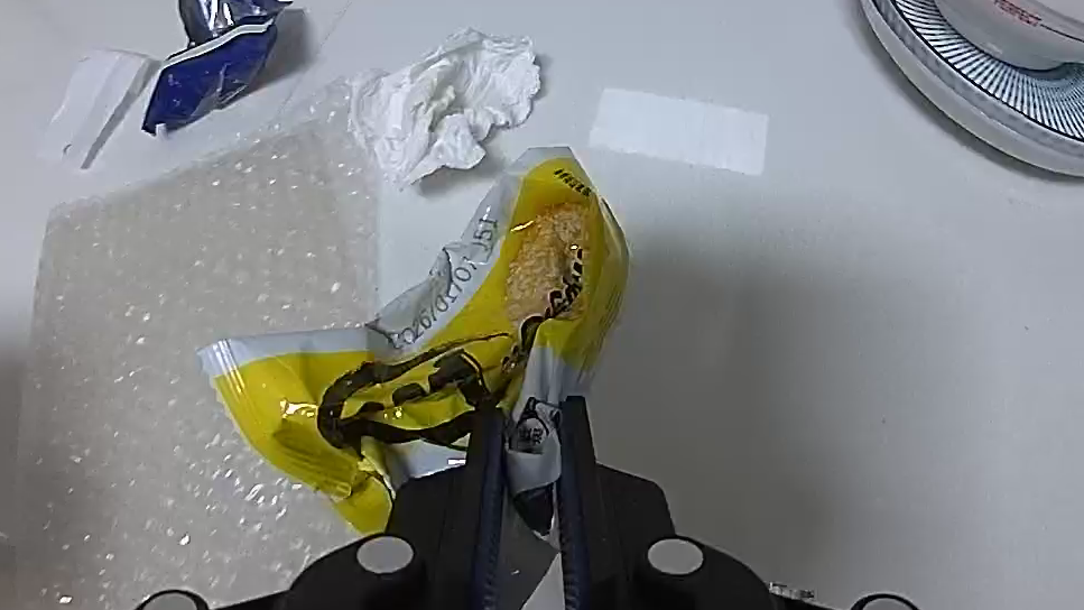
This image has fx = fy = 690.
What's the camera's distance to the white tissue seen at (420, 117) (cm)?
27.4 cm.
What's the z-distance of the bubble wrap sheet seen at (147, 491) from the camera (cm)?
22.7 cm.
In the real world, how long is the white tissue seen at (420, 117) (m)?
0.082 m.
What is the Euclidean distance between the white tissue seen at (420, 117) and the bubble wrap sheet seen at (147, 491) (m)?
0.187 m.
